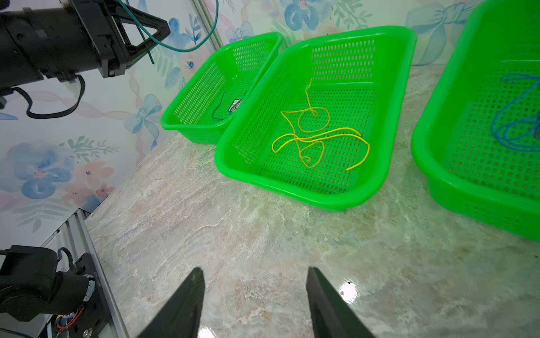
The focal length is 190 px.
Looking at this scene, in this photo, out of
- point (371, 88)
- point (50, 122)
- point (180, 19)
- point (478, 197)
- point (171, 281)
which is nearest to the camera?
point (478, 197)

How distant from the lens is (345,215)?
29.9 cm

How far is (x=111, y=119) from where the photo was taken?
595mm

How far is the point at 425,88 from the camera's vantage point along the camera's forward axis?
1.227 feet

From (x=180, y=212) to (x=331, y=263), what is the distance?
1.076ft

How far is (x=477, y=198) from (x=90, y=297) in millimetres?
612

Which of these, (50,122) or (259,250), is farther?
(50,122)

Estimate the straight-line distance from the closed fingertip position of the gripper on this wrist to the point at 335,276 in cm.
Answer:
21.4

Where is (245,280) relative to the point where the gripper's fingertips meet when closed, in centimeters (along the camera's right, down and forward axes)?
(-2.0, 11.3, 20.4)

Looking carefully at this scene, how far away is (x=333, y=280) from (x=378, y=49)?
0.41 m

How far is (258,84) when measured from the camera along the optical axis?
0.42 metres

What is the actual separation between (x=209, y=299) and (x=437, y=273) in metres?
0.31

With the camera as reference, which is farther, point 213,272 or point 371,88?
point 371,88

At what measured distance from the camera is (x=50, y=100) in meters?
0.49

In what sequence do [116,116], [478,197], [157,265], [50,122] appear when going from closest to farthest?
[478,197] → [157,265] → [50,122] → [116,116]

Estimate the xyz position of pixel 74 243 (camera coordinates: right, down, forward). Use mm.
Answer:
(-491, 186, 506)

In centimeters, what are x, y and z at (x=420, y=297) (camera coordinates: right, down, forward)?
(19.0, 13.9, 21.9)

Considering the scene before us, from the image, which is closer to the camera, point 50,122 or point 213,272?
point 213,272

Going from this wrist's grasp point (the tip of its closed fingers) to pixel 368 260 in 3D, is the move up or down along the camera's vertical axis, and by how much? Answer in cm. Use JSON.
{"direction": "down", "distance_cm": 6.5}

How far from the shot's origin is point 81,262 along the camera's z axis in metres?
0.45

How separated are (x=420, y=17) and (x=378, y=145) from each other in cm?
33.9

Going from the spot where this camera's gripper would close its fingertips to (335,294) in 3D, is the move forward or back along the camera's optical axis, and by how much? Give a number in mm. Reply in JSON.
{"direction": "back", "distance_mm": 22}

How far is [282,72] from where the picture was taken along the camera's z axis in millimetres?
460

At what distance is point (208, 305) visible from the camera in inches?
11.75

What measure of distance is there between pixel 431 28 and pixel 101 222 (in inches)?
35.10

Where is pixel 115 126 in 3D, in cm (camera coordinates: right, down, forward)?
(-45.8, -12.8, 60.8)

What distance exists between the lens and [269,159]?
42.1cm
